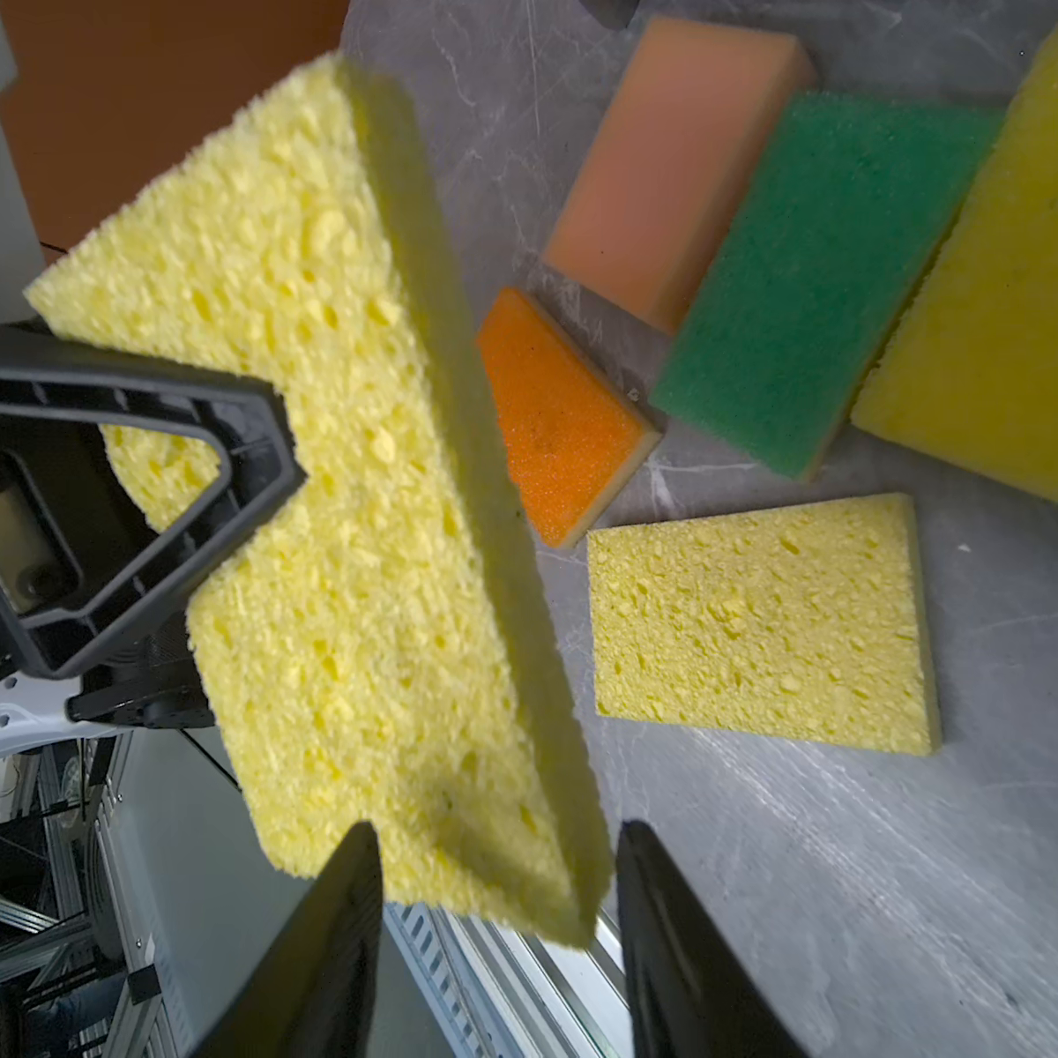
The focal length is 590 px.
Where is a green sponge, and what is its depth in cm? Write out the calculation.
Pixel: (866, 170)
Opposite edges: (739, 213), (904, 300)
Span in the image = sqrt((904 - 739)**2 + (300 - 213)**2) = 187 px
Actual span ~ 6.6 cm
Distance = focal length * actual span / span in the image = 590 * 6.6 / 187 = 20.8 cm
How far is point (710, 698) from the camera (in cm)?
22.5
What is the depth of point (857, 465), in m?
0.21
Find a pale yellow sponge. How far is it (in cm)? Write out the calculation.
Pixel: (760, 629)
Opposite edges: (595, 659), (924, 622)
Span in the image = sqrt((924 - 595)**2 + (659 - 622)**2) = 331 px
Actual span ~ 12.0 cm
Distance = focal length * actual span / span in the image = 590 * 12.0 / 331 = 21.4 cm
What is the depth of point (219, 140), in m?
0.08
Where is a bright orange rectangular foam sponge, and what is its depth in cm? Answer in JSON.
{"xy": [578, 443], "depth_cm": 27.0}
